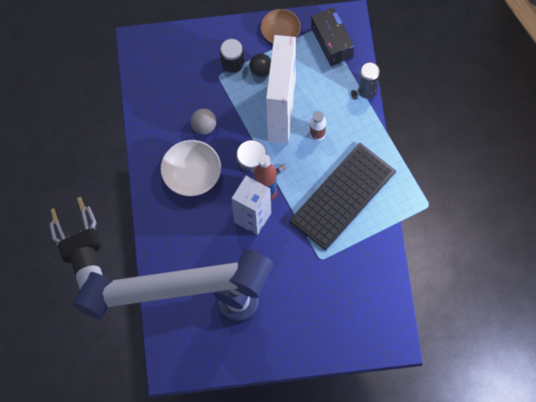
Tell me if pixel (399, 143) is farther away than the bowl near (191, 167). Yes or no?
yes

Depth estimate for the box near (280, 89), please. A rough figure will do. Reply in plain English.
It's roughly 4.1 m from the lens.

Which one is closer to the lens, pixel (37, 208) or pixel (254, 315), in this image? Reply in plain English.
Pixel (254, 315), I think.

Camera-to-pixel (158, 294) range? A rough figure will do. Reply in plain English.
It's about 3.9 m away.

